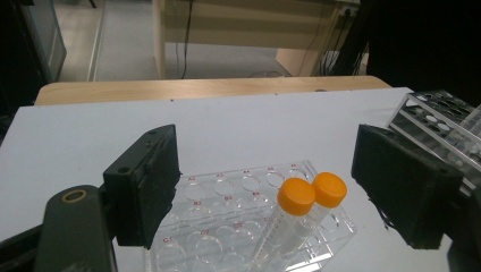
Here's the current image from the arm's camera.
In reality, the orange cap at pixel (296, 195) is 2 centimeters wide.
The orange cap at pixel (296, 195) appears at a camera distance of 14 centimeters.
